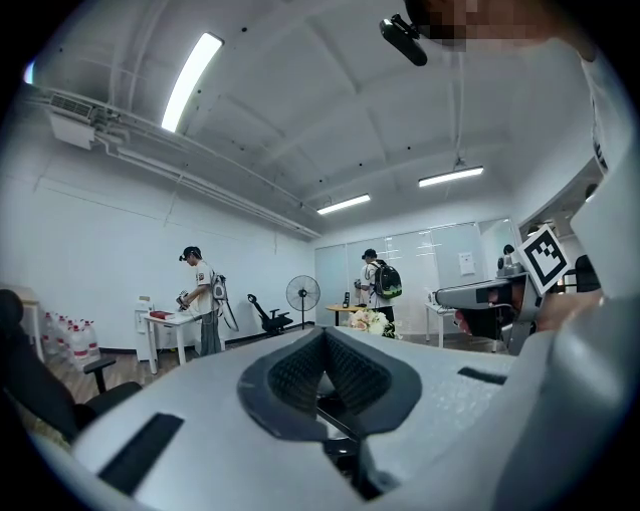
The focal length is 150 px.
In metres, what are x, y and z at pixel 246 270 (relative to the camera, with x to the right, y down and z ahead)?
(-1.614, 0.336, 3.145)

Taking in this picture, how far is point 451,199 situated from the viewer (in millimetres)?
2878

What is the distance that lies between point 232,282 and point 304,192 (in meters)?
2.971

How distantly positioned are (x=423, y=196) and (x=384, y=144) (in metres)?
1.741

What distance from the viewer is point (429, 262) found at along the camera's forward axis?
3.055 meters

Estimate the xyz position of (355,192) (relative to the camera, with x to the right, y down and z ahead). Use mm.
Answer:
(967, -1744, 3921)

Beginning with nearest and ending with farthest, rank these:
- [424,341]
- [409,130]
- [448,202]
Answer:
1. [409,130]
2. [424,341]
3. [448,202]

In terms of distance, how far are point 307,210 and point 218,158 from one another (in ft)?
8.691

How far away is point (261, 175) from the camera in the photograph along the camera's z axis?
3.309 metres

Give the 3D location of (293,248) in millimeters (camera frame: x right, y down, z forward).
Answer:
(-773, -208, 4436)

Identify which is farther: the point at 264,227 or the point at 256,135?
the point at 264,227

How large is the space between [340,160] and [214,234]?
3.075 metres

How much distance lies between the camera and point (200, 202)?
245.4 centimetres

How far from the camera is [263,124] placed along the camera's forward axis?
2.078 meters

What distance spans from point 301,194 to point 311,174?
2.540 ft

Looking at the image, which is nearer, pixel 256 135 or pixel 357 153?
pixel 256 135

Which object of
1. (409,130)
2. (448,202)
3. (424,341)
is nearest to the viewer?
(409,130)

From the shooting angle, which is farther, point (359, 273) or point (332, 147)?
point (359, 273)

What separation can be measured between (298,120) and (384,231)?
315.7cm

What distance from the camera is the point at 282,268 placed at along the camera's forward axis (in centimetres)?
397.8

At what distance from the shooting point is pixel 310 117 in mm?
2038

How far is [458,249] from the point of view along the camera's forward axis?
2701 mm

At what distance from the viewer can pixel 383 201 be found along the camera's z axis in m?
3.894
